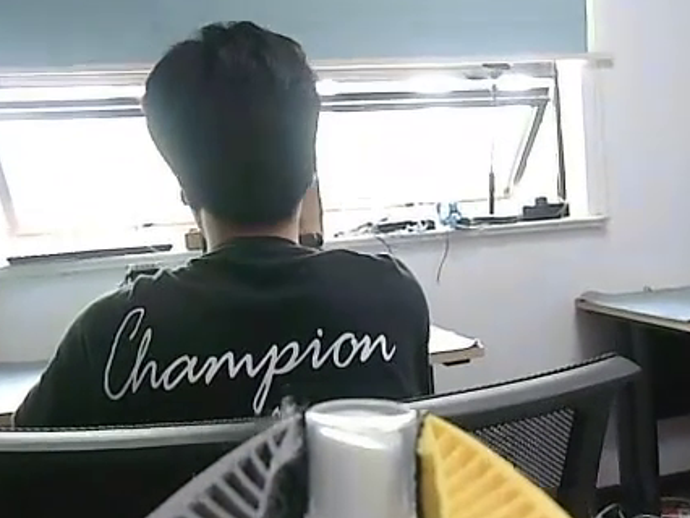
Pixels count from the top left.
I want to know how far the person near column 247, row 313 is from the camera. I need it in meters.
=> around 0.739 meters
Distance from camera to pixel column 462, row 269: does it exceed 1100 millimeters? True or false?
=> true
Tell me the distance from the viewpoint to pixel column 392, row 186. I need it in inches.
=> around 80.4 inches
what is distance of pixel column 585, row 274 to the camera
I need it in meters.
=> around 2.020 meters
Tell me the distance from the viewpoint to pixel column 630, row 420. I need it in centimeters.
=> around 193.2 centimeters
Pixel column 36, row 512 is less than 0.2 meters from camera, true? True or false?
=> false
